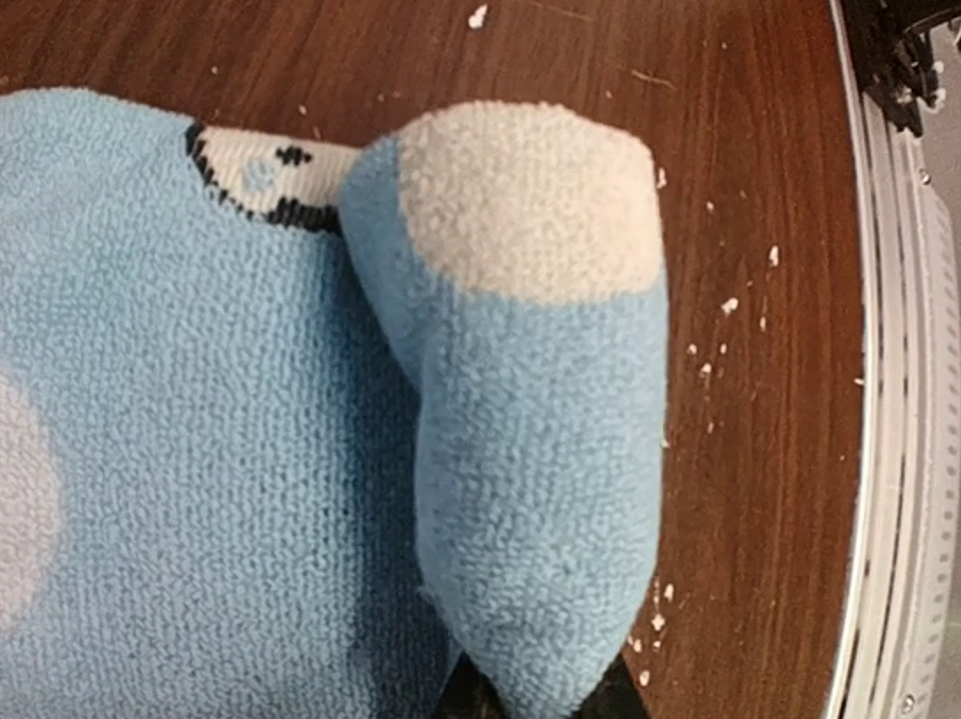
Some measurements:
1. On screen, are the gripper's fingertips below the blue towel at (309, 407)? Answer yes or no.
Yes
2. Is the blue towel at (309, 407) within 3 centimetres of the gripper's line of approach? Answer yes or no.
No
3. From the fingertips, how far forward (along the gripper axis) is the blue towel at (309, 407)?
About 0.8 centimetres
